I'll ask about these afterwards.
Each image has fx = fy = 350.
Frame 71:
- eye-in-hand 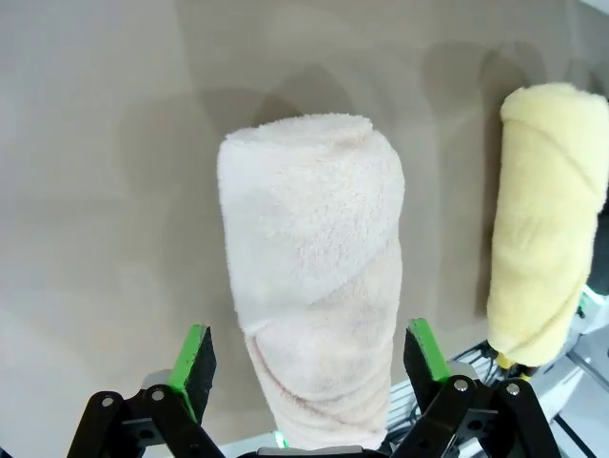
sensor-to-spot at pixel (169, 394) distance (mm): 90
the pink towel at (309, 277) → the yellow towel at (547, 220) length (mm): 157
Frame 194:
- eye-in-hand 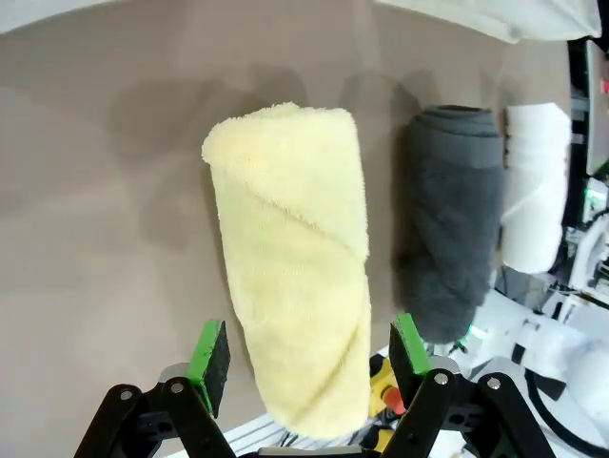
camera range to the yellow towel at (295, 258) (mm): 163
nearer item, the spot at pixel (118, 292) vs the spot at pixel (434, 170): spot at pixel (118, 292)
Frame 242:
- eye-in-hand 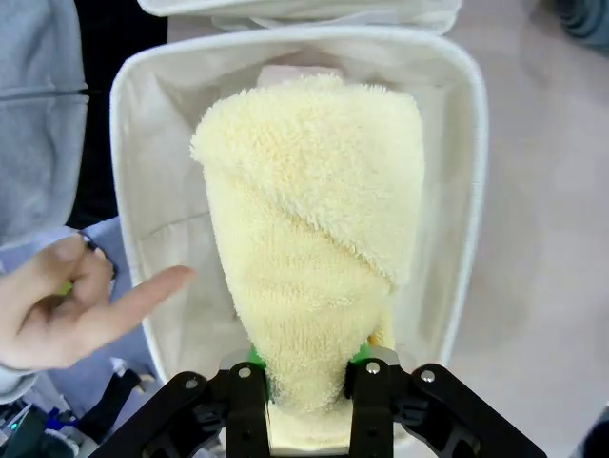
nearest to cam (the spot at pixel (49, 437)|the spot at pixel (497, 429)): spot at pixel (497, 429)
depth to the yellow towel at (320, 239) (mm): 94
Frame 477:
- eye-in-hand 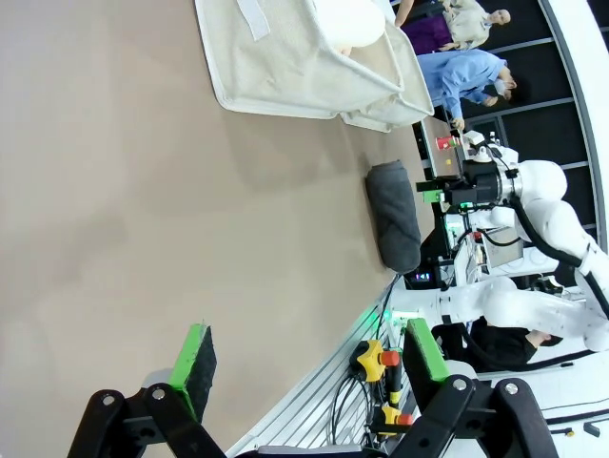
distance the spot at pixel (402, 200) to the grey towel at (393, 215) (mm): 32
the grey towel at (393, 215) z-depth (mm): 606
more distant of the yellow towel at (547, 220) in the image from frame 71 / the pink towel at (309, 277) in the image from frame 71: yellow towel
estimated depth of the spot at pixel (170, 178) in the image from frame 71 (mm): 161
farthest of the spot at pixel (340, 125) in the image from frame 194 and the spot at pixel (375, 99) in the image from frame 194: spot at pixel (375, 99) in the image from frame 194
